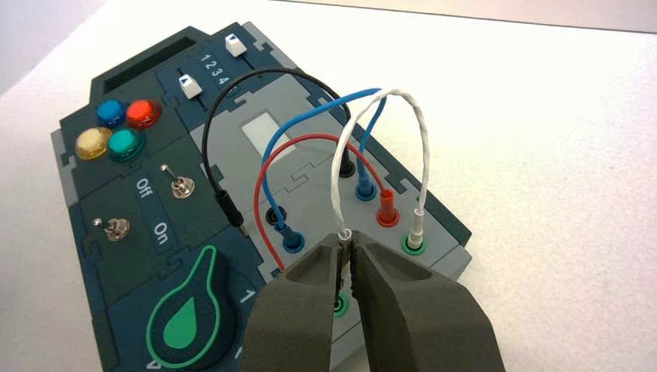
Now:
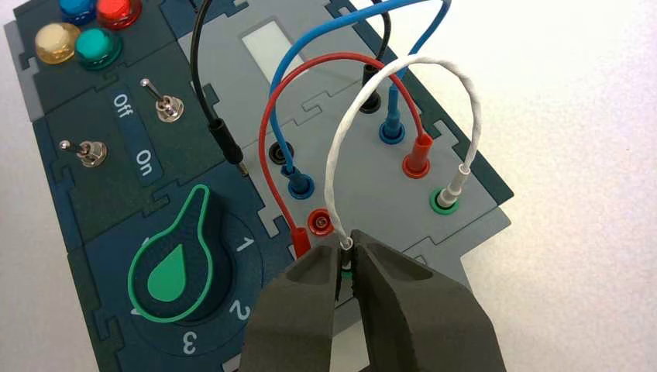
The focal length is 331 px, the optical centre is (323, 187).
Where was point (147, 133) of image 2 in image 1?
[164, 209]
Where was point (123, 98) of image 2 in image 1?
[144, 181]
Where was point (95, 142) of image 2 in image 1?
[120, 219]
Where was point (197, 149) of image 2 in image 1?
[204, 216]
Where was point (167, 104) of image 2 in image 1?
[181, 183]
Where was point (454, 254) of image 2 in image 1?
hidden
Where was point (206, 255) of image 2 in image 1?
[214, 304]
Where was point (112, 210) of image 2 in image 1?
[134, 275]
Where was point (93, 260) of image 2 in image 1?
[117, 320]
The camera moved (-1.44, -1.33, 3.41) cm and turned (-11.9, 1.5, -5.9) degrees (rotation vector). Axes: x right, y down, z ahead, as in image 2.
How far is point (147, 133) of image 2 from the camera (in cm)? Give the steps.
In image 1: (164, 209)
Lens distortion: small
Without the rotation = (164, 209) rotated by (11.9, -1.5, 5.9) degrees = (153, 122)
Disparity in y = 122 - 133 = -11 px
Pixels from centre = 122 - 187 = -65 px
Depth = (focal length · move down - pixels from centre · move ahead) / disparity = (331 · (-1.33) - (-65) · 3.41) / (-11) = (-440.23 - (-221.65)) / (-11) = -218.58 / (-11) = 19.9 cm
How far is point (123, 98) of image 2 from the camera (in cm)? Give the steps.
In image 1: (144, 181)
Lens distortion: small
Without the rotation = (144, 181) rotated by (11.9, -1.5, 5.9) degrees = (132, 90)
Disparity in x = 132 - 123 = 9 px, too small to triangulate
Depth ≈ 20.5 cm
